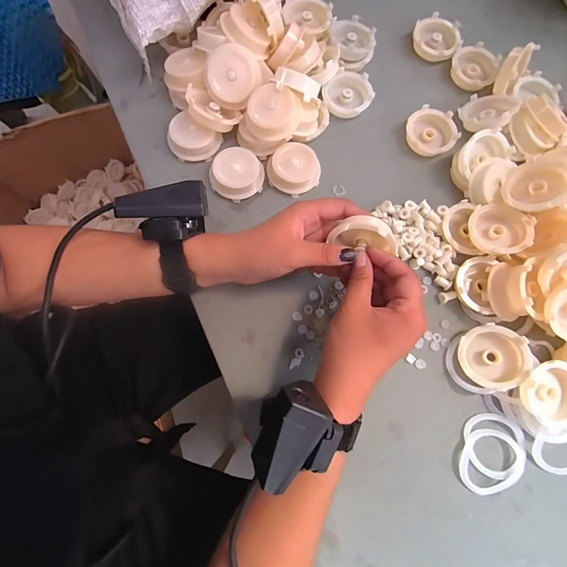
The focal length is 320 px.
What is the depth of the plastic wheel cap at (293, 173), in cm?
34.4
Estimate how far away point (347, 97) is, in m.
0.37
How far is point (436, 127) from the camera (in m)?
0.36
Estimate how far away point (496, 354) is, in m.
0.29
